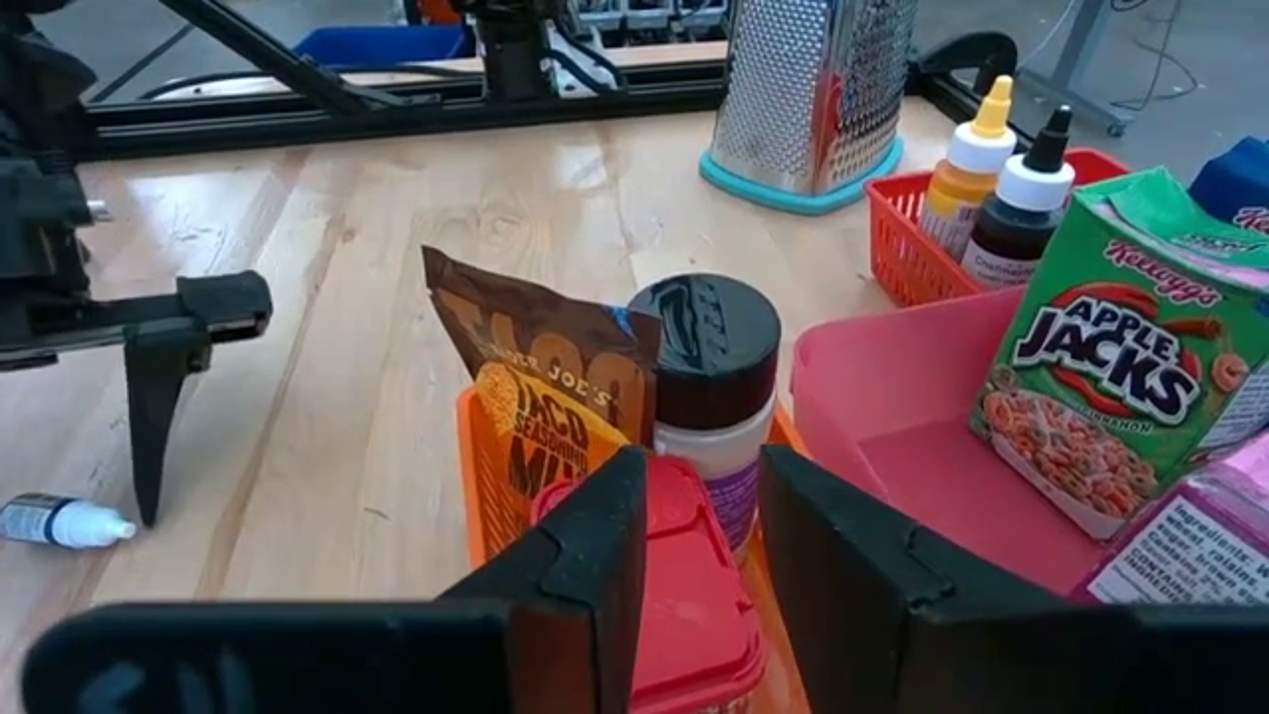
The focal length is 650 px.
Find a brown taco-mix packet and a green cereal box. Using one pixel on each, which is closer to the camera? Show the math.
Brown taco-mix packet: at (558, 354), depth ≈ 17.7 cm
Green cereal box: at (1125, 393), depth ≈ 22.0 cm
Comparison: 17.7 < 22.0
Answer: brown taco-mix packet
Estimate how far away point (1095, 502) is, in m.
0.241
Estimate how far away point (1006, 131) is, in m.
0.300
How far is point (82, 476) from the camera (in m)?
0.284
